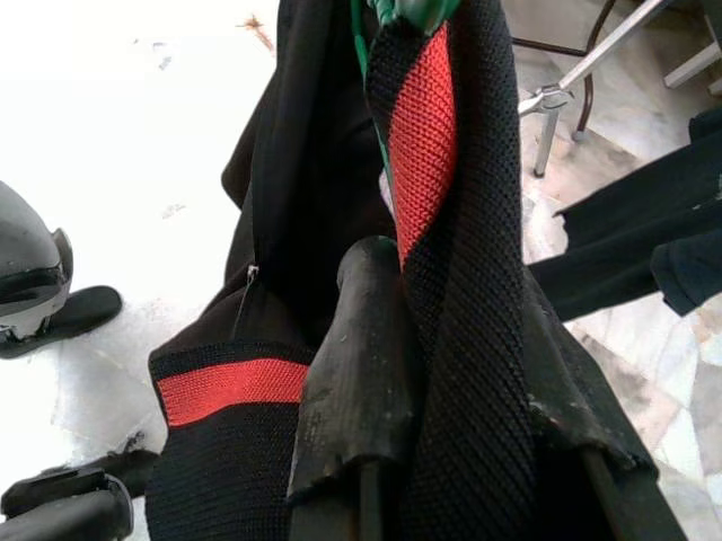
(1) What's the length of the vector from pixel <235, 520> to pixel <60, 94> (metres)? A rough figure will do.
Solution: Close to 1.00 m.
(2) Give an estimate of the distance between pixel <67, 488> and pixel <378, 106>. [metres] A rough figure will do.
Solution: Best guess: 0.50 m.
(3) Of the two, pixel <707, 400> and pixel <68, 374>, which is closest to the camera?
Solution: It looks like pixel <68, 374> is nearer.
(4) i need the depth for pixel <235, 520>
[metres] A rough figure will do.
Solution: Roughly 0.09 m from the viewpoint.
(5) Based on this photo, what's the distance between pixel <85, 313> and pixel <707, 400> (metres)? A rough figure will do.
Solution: Just about 1.40 m.
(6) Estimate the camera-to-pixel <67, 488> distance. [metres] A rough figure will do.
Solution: Looks like 0.42 m.
